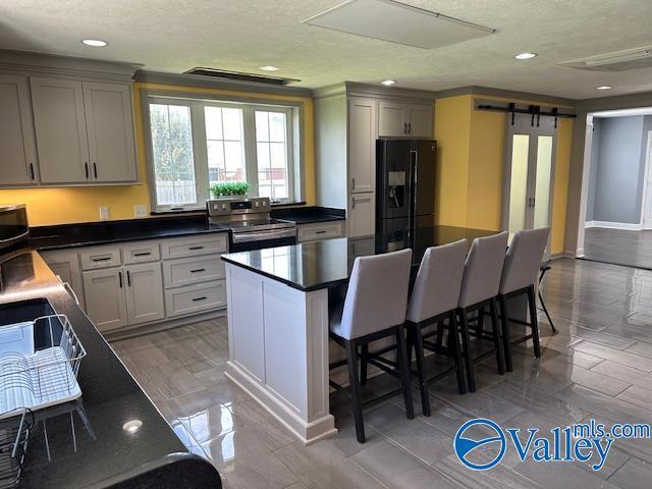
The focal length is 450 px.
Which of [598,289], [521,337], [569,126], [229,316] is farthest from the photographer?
[569,126]

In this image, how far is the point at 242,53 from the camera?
11.3 feet

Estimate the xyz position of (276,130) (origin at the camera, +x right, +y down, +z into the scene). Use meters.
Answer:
(-0.58, -1.33, 5.25)

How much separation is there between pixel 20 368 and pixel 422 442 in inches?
76.6

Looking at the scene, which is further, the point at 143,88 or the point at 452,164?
the point at 452,164

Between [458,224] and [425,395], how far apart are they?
3.25 m

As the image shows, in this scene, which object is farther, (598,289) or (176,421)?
(598,289)

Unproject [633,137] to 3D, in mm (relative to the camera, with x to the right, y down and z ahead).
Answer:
(6167, -2158, 8992)

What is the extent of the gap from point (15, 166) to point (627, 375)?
15.5 ft

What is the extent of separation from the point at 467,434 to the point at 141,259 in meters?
2.92

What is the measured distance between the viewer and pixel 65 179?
365 cm

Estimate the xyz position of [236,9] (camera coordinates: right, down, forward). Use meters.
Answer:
(-0.49, -1.30, 2.48)

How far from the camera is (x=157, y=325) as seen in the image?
13.4 ft

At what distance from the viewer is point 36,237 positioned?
3832mm

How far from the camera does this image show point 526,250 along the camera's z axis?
3246 millimetres

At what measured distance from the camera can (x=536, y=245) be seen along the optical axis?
3.32 metres

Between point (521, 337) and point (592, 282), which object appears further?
point (592, 282)

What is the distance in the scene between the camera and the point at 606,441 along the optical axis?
239 cm

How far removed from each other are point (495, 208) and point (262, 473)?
462 cm

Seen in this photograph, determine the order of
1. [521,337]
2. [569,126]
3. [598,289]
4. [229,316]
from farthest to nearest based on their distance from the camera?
[569,126]
[598,289]
[521,337]
[229,316]

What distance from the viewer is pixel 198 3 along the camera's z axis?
2.38 metres

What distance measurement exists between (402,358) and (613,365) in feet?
5.95

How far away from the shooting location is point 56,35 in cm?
291
